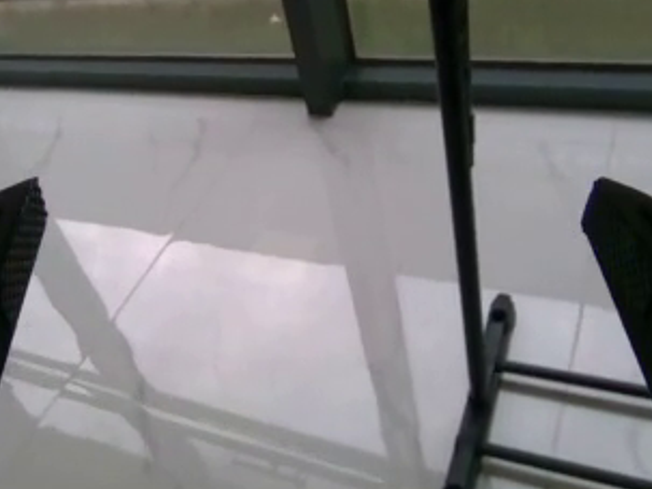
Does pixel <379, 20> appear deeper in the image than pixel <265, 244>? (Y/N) Y
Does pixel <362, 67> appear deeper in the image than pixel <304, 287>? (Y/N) Y
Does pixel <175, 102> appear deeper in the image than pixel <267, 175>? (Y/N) Y
